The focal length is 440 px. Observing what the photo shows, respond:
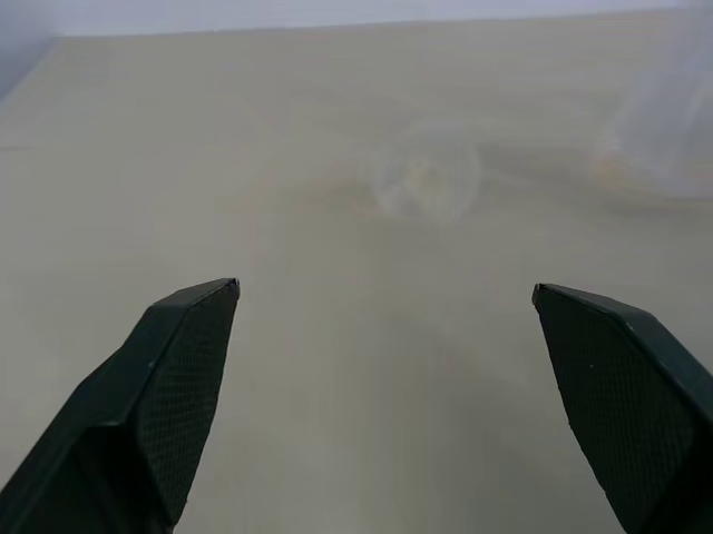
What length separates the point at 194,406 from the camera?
7.3cm

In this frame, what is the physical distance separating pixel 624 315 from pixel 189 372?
2.85 inches

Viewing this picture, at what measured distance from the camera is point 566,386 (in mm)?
87

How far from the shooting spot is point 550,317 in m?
0.09

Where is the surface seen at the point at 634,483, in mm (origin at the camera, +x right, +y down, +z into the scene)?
(42, 33, 65)

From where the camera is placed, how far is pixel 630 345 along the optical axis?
6.7cm

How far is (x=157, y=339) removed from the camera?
0.07 meters

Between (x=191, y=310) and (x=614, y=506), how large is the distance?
77mm

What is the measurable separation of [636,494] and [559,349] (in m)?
0.03

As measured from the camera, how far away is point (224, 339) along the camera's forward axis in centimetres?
9.1

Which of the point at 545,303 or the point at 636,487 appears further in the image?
the point at 545,303

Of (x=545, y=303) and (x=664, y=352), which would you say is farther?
(x=545, y=303)

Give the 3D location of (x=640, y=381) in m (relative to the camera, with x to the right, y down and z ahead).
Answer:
(0.042, 0.017, 0.065)

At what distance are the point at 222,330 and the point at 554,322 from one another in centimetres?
6.9

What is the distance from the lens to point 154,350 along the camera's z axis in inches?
2.48

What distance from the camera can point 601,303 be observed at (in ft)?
0.26

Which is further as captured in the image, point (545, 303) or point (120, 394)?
point (545, 303)

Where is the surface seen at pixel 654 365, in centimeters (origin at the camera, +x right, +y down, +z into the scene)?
(4.3, 1.4, 6.3)

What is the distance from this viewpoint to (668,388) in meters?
0.06
